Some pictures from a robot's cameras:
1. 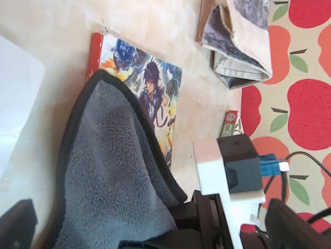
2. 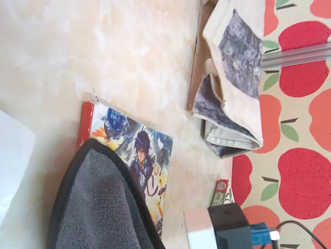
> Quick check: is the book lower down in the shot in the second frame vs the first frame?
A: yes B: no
A
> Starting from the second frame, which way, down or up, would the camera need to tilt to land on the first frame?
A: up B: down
B
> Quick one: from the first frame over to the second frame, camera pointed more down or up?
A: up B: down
A
